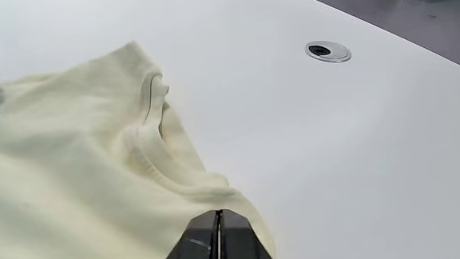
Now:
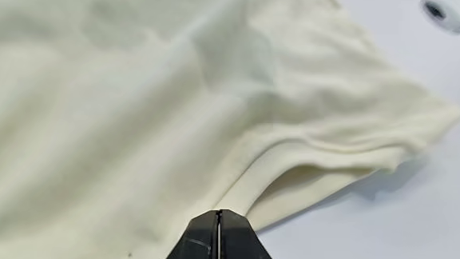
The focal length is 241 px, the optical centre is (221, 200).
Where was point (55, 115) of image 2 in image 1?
out of view
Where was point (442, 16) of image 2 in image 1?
[326, 53]
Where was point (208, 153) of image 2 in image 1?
[101, 237]
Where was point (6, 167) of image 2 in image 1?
out of view
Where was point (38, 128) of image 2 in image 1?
out of view
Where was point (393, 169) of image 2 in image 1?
hidden
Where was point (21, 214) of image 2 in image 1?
out of view
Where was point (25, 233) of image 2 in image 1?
out of view
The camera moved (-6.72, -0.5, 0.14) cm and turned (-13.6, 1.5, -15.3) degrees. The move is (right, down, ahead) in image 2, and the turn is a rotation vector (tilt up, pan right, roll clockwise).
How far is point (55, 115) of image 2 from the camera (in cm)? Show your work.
In image 1: out of view, so can't triangulate
Depth ≈ 13.7 cm
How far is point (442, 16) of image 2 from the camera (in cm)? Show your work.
In image 1: (326, 53)
Lens distortion: too large to triangulate
Depth ≈ 26.3 cm
